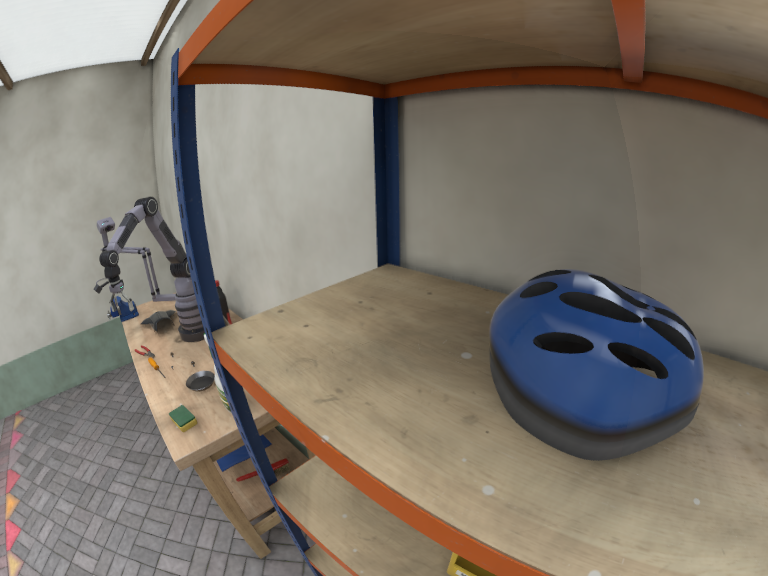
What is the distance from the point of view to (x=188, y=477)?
150.9 cm

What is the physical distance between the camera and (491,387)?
346 mm

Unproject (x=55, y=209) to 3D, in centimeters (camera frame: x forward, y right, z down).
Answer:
(172.9, -281.9, -67.4)

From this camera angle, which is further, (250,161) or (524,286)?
(250,161)

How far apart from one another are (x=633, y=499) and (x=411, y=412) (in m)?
0.236

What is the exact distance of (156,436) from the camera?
1.769m

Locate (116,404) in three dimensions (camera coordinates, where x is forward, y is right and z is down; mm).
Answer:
(1990, -2263, 986)

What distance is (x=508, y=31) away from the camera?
29.4 cm

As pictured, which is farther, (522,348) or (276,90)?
(276,90)

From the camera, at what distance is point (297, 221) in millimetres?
998

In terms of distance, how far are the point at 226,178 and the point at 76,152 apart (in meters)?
2.108

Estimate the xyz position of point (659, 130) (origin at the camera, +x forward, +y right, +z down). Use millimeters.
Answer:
(326, 413, -236)

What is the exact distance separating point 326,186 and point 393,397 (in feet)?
2.206

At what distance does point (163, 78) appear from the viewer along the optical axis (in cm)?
178.5

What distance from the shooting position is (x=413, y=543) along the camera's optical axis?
50.9 cm

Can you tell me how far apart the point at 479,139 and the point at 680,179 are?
0.360 meters

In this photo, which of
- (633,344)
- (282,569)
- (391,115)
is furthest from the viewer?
(282,569)

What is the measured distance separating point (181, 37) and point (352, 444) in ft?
8.073

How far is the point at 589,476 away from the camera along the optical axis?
21.4 centimetres

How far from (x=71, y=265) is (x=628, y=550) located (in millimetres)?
3497

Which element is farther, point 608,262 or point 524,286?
point 608,262

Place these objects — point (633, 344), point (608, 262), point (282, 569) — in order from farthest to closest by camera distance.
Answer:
point (282, 569), point (608, 262), point (633, 344)

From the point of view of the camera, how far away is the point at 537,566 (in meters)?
0.150
